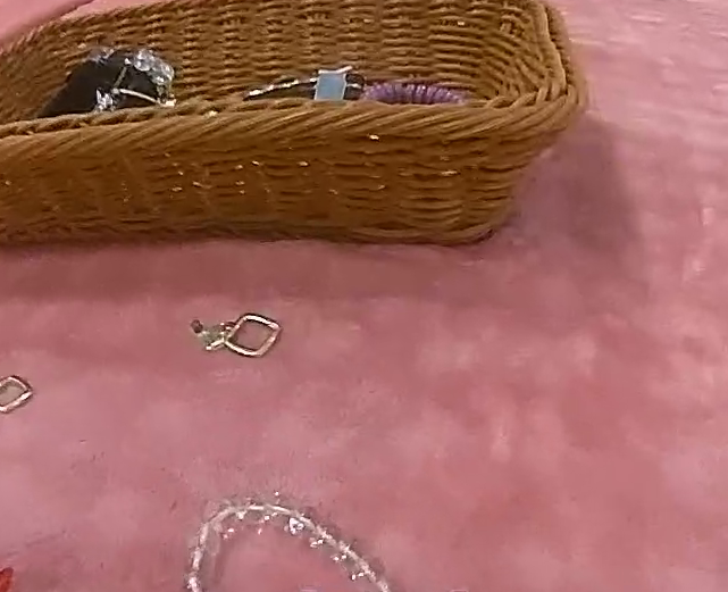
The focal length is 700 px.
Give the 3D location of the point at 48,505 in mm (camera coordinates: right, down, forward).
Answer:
(-84, 51, 165)

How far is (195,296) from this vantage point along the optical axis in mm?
232

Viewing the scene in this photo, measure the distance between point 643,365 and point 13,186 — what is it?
0.230 metres

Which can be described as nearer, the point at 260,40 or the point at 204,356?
the point at 204,356

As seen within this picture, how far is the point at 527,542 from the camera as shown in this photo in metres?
0.148

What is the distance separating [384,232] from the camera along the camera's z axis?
0.245 m

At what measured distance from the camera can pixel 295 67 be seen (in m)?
0.359

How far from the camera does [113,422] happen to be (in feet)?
0.617

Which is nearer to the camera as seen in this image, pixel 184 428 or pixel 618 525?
pixel 618 525

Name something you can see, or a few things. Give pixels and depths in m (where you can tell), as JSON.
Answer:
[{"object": "clear bead bracelet", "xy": [276, 530]}, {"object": "wicker basket", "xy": [215, 168], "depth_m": 0.228}]

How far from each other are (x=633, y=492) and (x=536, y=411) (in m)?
0.035

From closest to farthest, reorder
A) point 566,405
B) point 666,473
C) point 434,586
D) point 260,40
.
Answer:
1. point 434,586
2. point 666,473
3. point 566,405
4. point 260,40

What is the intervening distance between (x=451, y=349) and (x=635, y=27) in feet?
1.403

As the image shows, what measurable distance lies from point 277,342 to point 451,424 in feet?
0.196

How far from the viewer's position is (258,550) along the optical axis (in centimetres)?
15.2

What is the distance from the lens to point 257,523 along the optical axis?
15.8 cm

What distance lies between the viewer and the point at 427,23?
346 millimetres

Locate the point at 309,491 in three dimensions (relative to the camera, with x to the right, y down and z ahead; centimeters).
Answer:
(-1.3, 4.7, 16.5)
